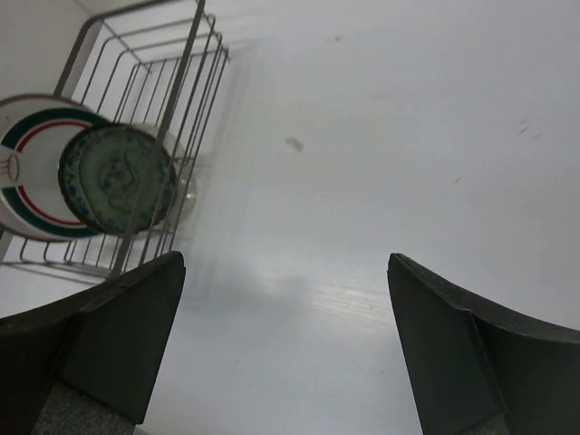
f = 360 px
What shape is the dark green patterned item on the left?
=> Round
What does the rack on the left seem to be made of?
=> Metal wire
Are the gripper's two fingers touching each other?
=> No, there is a wide gap between them.
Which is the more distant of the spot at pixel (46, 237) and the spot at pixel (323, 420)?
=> The spot at pixel (46, 237) is further.
